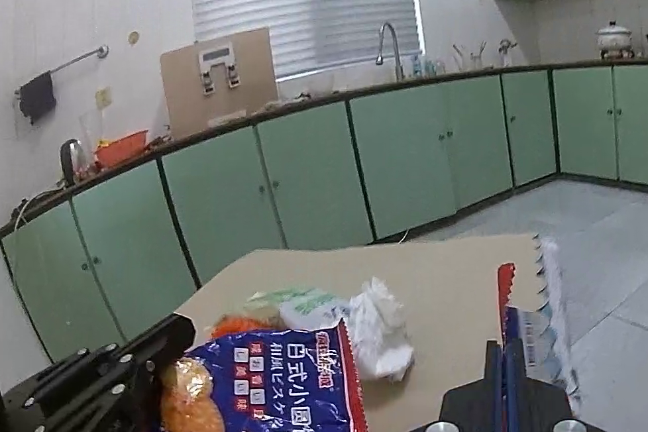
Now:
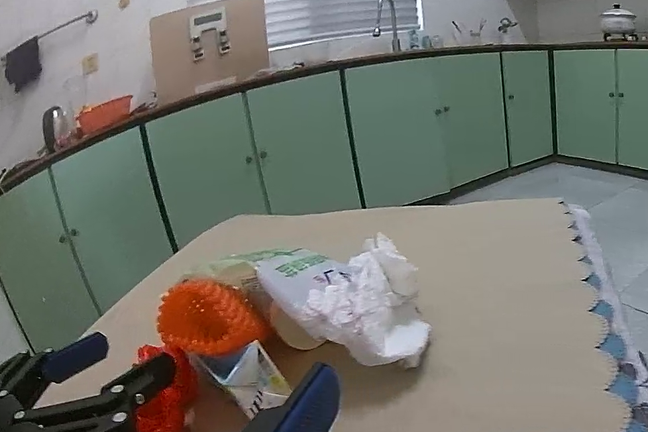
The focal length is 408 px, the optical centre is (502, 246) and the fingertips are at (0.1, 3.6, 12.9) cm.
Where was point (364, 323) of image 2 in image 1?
[360, 349]
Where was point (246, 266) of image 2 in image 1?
[272, 306]
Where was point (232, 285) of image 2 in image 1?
[262, 322]
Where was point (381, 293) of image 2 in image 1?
[374, 325]
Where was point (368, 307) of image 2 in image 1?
[364, 337]
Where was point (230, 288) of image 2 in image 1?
[261, 324]
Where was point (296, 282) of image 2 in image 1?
[310, 318]
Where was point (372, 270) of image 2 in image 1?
[367, 308]
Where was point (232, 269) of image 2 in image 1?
[261, 309]
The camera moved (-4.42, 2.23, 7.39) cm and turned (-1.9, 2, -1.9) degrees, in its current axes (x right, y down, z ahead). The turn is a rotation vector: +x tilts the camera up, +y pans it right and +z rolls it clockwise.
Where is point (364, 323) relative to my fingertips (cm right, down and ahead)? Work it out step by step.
In image 1: (360, 349)
Lens distortion: too large to triangulate
Estimated depth ≈ 21.5 cm
Right of the camera ≈ -7.7 cm
Down from the camera ≈ 4.2 cm
From the fingertips = (right, down, depth) − fingertips = (-7.7, 4.2, 21.5) − (0.1, 3.6, 12.9) = (-7.8, 0.6, 8.6) cm
Between the fingers? no
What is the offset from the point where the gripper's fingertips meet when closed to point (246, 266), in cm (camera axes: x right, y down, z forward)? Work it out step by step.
In image 1: (272, 306)
Lens distortion: too large to triangulate
Estimated depth ≈ 22.3 cm
Right of the camera ≈ -16.3 cm
Down from the camera ≈ 1.2 cm
From the fingertips = (right, down, depth) − fingertips = (-16.3, 1.2, 22.3) − (0.1, 3.6, 12.9) = (-16.4, -2.4, 9.4) cm
Between the fingers? no
